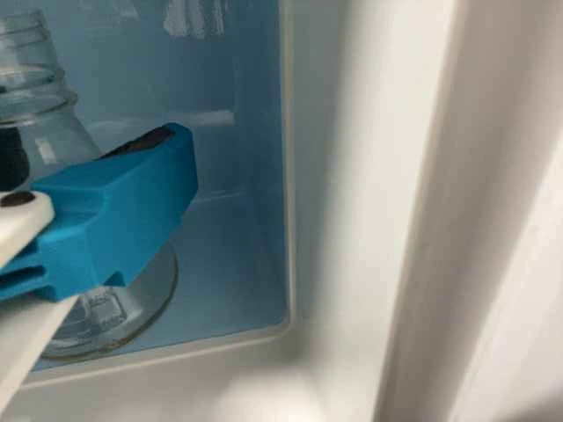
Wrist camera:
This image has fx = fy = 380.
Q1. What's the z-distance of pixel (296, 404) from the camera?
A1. 6 inches

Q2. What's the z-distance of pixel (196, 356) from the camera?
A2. 7 inches

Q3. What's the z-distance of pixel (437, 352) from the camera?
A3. 3 inches

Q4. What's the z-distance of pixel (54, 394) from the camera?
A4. 7 inches

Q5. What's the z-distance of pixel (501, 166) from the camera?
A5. 2 inches

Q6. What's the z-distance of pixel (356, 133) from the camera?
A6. 3 inches

